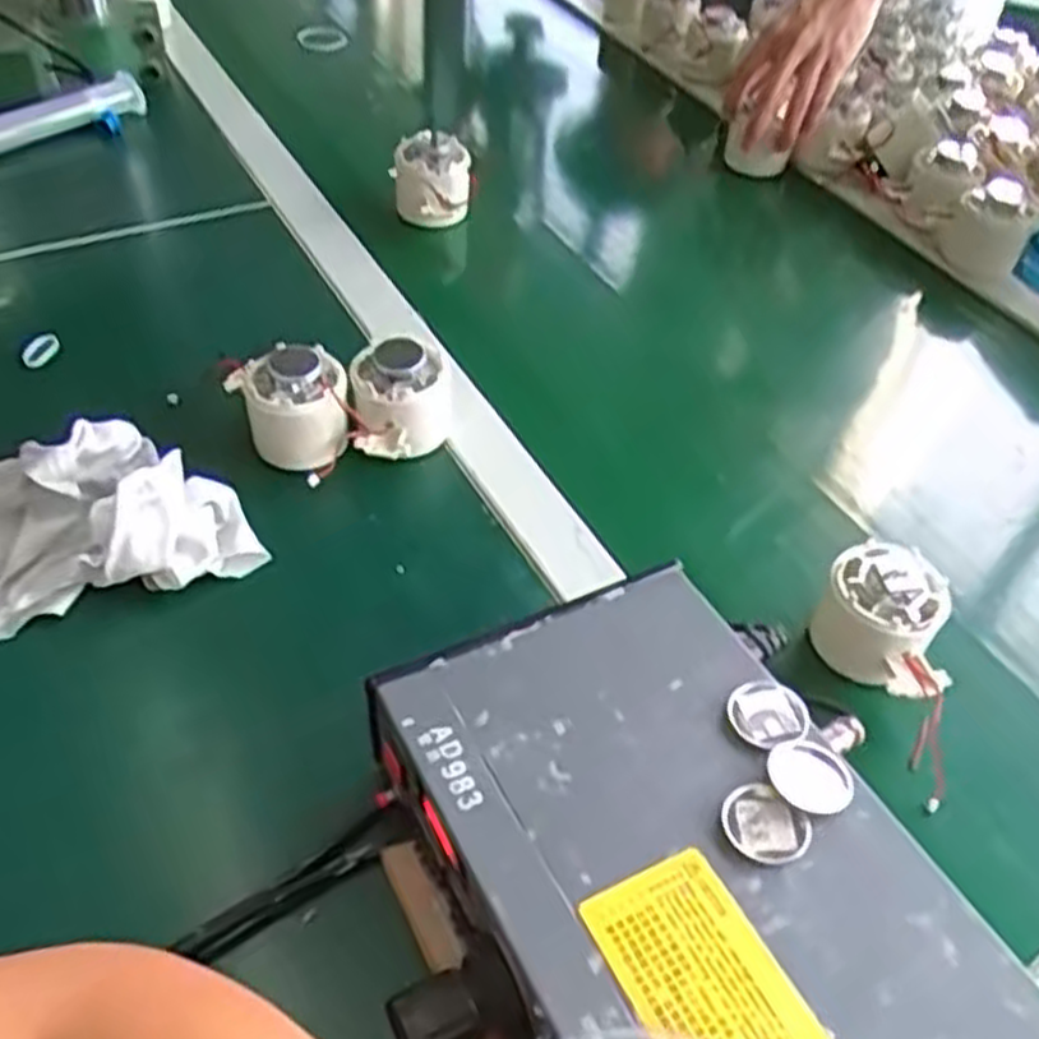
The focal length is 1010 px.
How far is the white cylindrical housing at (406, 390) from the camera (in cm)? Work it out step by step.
Endpoints: (403, 334), (403, 459)
Real size ≈ 7.2 cm
Size in the image = 459 - 334 = 125 px
Depth = focal length · real size / size in the image = 1010 · 7.2 / 125 = 58.2 cm
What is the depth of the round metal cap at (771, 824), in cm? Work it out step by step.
Endpoints: (726, 797), (801, 857)
Real size ≈ 3.5 cm
Size in the image = √((801 - 726)² + (857 - 797)²) = 96 px
Depth = focal length · real size / size in the image = 1010 · 3.5 / 96 = 36.8 cm
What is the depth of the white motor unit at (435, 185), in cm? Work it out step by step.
Endpoints: (428, 128), (428, 229)
Real size ≈ 7.6 cm
Size in the image = 229 - 128 = 101 px
Depth = focal length · real size / size in the image = 1010 · 7.6 / 101 = 76.0 cm
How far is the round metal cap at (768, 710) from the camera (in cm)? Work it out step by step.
Endpoints: (726, 715), (810, 715)
Real size ≈ 3.4 cm
Size in the image = 810 - 726 = 84 px
Depth = focal length · real size / size in the image = 1010 · 3.4 / 84 = 40.9 cm
